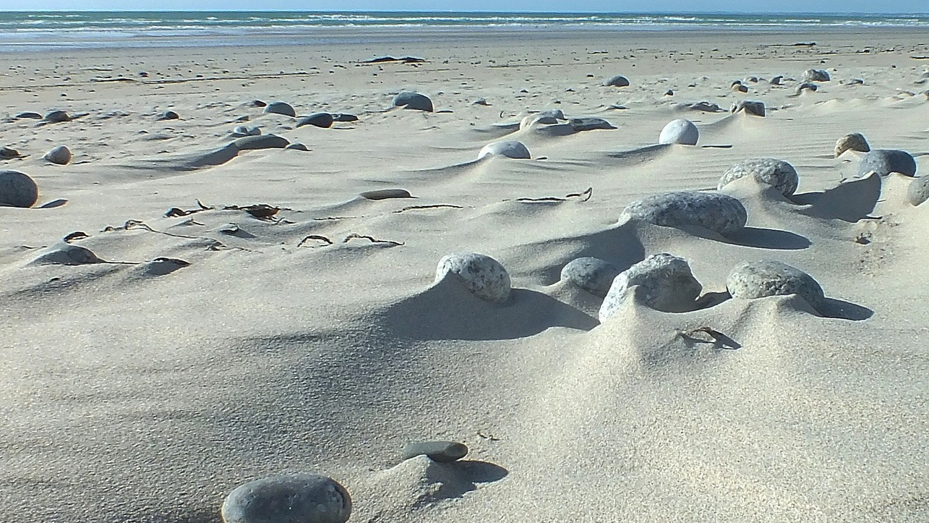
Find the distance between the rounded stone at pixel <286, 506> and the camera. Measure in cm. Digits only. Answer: 85.4
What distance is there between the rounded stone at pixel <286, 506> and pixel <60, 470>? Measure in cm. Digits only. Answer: 20.3
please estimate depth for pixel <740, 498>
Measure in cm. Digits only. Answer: 90.6
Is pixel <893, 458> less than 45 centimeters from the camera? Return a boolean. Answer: False
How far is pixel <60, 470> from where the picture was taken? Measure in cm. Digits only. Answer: 91.2
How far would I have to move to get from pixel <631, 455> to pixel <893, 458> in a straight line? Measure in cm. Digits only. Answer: 21.6
